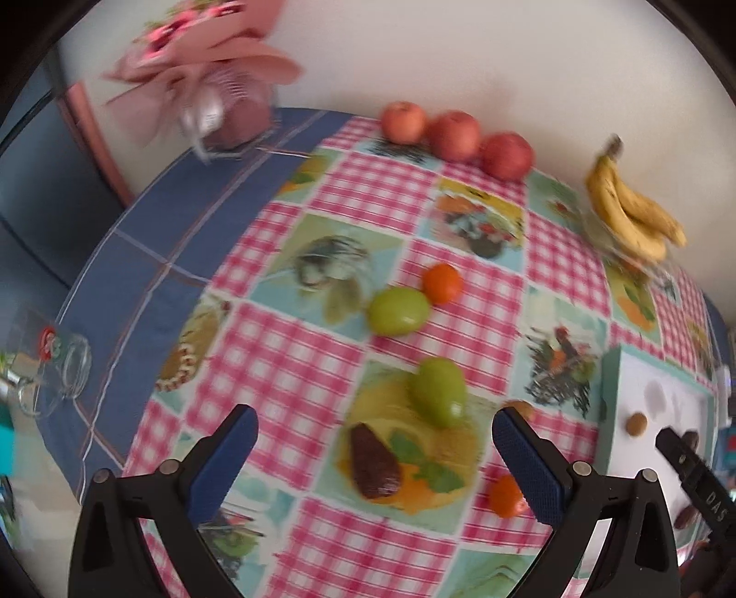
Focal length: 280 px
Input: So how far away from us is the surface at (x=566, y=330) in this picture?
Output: I'd estimate 9.2 inches.
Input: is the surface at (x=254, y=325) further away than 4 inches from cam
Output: Yes
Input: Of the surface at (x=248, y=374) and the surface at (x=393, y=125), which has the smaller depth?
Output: the surface at (x=248, y=374)
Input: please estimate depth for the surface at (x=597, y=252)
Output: 11.1 inches.
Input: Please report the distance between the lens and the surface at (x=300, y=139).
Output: Maybe 13.9 inches.
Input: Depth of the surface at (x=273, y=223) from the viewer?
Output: Its depth is about 10.9 inches.
